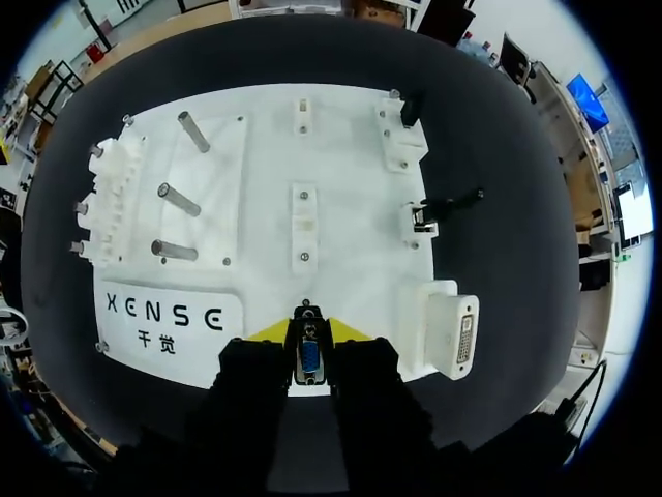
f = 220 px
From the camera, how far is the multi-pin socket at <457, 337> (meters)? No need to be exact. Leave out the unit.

0.08

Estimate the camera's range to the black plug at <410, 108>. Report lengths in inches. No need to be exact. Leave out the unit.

5

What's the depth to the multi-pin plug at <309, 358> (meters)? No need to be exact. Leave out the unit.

0.09

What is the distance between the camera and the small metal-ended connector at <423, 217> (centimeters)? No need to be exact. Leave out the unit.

12

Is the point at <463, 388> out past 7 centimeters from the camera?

yes

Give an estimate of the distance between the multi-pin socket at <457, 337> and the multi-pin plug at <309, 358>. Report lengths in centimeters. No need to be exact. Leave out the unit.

7

